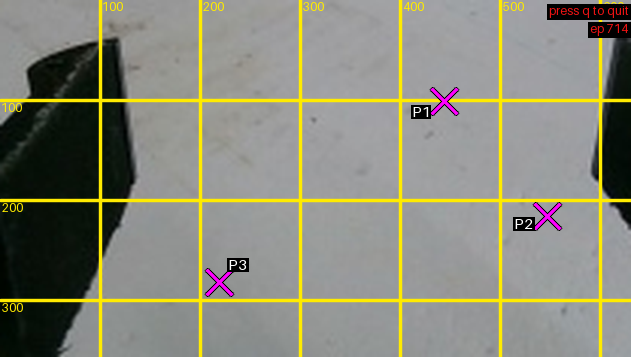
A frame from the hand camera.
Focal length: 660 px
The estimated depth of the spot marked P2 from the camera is 22.6 cm.
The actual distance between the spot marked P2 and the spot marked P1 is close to 6.4 cm.
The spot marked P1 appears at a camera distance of 26.5 cm.
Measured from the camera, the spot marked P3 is 20.6 cm away.
